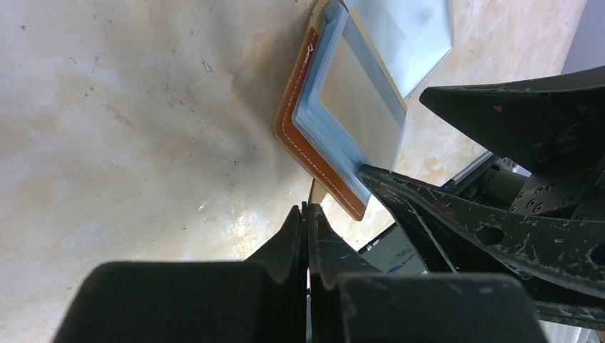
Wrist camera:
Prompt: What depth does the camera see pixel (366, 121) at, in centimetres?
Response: 16.8 centimetres

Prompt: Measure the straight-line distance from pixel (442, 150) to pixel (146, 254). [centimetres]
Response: 27.7 centimetres

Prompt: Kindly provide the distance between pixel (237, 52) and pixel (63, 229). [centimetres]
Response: 9.8 centimetres

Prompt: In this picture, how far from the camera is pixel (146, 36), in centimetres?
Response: 11.0 centimetres

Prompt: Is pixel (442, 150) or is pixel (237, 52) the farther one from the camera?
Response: pixel (442, 150)

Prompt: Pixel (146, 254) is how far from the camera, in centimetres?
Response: 14.1 centimetres

